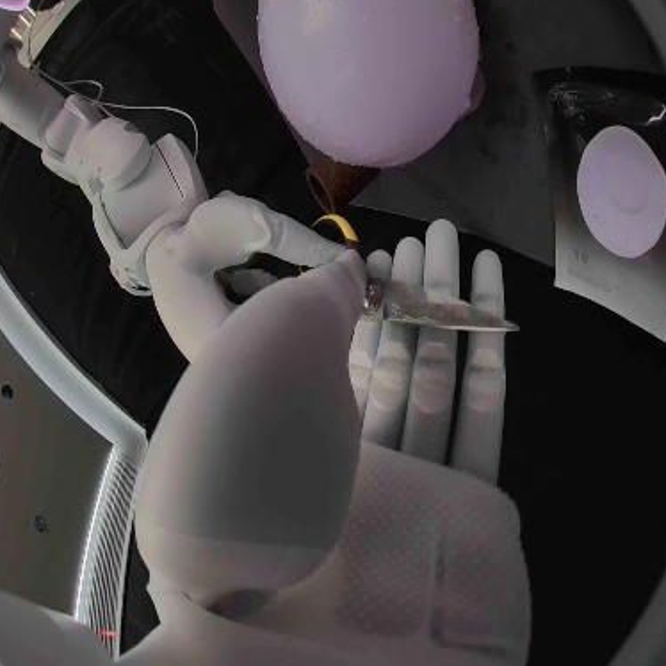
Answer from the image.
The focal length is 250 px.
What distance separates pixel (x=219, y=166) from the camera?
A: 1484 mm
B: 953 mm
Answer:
B
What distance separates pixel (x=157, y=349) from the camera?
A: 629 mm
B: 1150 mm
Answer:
B
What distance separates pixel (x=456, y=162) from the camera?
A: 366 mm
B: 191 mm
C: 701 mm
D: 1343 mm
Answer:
B
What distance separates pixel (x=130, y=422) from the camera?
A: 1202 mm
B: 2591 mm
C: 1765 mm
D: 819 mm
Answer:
A
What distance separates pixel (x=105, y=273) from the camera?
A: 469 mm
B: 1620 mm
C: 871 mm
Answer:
C
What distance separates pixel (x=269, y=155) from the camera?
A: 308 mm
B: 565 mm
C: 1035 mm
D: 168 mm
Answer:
C
